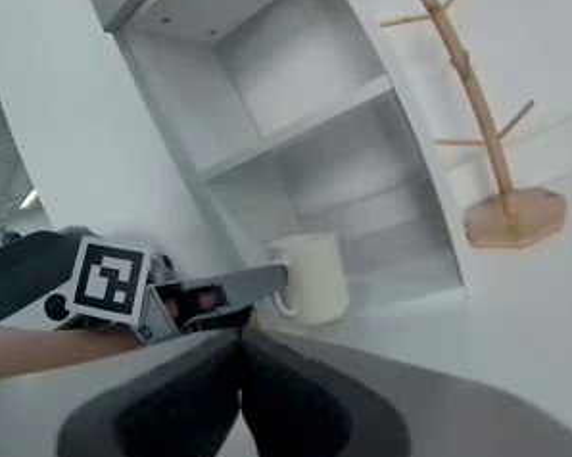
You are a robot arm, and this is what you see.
### So how far away from us is the surface at (156, 191) in this picture?
I'd say 73.0 centimetres.

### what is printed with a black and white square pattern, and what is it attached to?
a square marker tag, on the gripper at the left

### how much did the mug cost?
i can't tell the mug's price from a photo.

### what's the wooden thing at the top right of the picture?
a wooden mug tree

